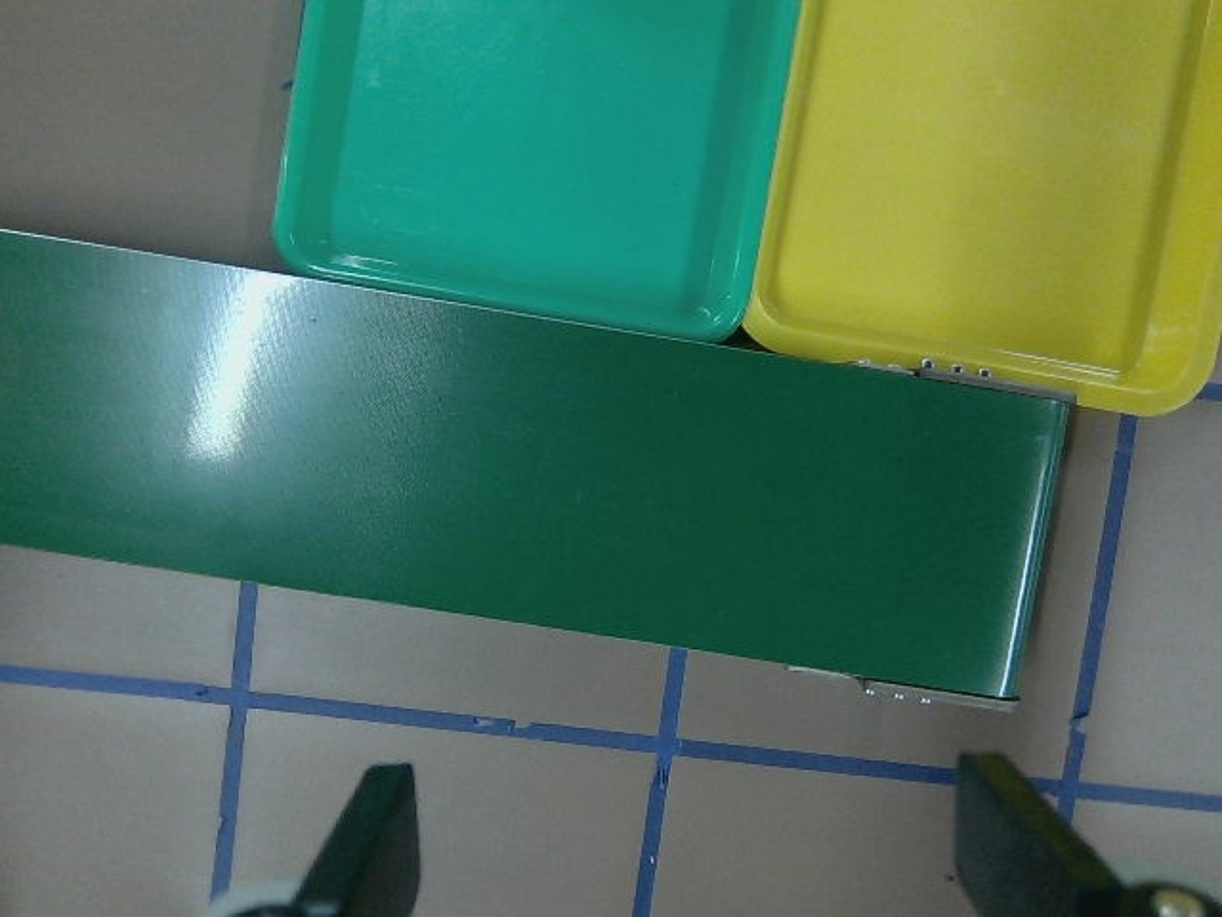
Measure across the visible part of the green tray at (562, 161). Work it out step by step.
Physical span ≈ 24.8 cm
Edge pixels: (293, 103), (768, 172)
Apparent span = √((768 − 293)² + (172 − 103)²) = 480 px
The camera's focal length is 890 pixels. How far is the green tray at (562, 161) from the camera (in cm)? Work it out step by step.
Distance from the camera = focal length × physical span ÷ apparent span = 890 × 24.8 ÷ 480 = 46.0 cm
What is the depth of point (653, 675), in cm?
50.6
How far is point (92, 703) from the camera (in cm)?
50.2
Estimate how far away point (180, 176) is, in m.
0.481
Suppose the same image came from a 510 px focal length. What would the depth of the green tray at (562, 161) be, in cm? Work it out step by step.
Distance from the camera = focal length × physical span ÷ apparent span = 510 × 24.8 ÷ 480 = 26.4 cm
